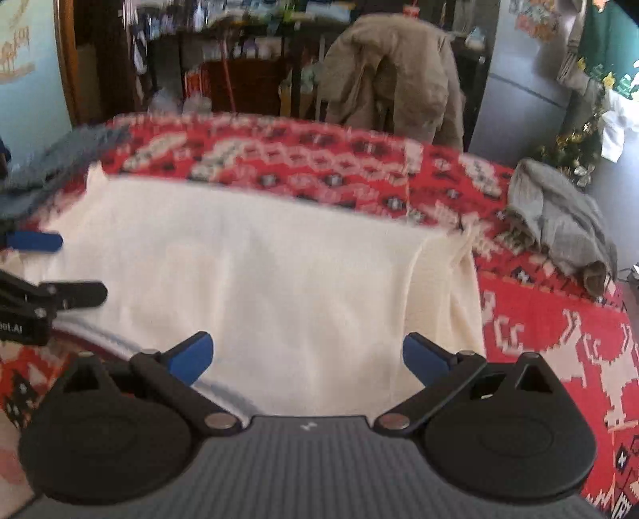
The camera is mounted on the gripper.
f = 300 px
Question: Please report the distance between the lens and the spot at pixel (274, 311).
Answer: Estimated at 182 millimeters.

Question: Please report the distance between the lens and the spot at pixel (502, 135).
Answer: Estimated at 1160 millimeters.

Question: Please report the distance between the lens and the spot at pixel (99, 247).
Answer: Estimated at 215 millimeters.

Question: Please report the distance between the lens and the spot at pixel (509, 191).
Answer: Estimated at 334 millimeters.

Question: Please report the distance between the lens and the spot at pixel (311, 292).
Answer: Estimated at 193 millimeters.

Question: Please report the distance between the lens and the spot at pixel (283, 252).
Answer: Estimated at 217 millimeters.

